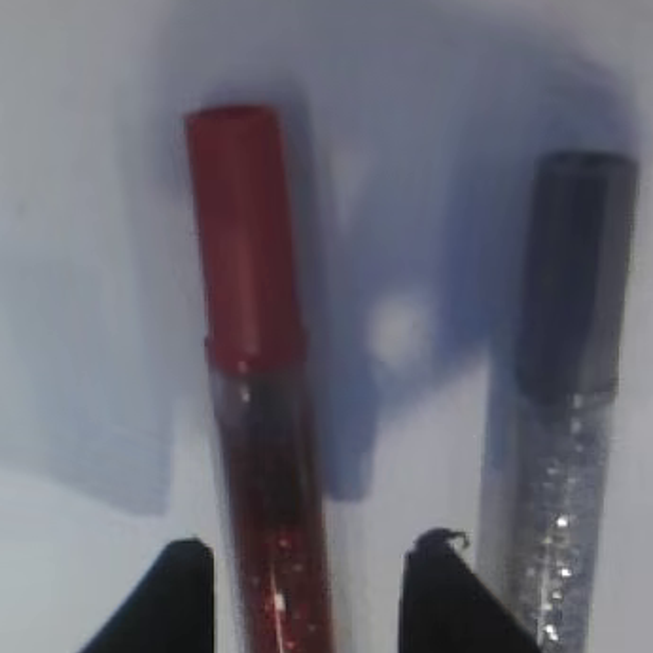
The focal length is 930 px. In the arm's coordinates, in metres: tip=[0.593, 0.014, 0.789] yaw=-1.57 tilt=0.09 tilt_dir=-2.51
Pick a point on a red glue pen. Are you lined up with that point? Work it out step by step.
Red glue pen: pixel (258, 470)
Spot straight below the gripper: (304, 541)
Offset right in the image ≈ -0.006 m
Offset up in the image ≈ 0.011 m
Image right, in the arm's axes = (cos(yaw), sin(yaw)) = (cos(-1.57), sin(-1.57)) = (0.001, -1.000)
Image up, in the arm's axes = (-sin(yaw), cos(yaw)) = (1.000, 0.001)
Move = offset right × image right + offset up × image up = -0.006 × (0.001, -1.000) + 0.011 × (1.000, 0.001) = (0.011, 0.006) m
Target = tip + move = (0.593, 0.014) + (0.011, 0.006) = (0.604, 0.020) m
Distance to move = √(0.011² + 0.006²) = 0.013 m
Lined up (within 0.02 m)? 0.013 < 0.02, so yes
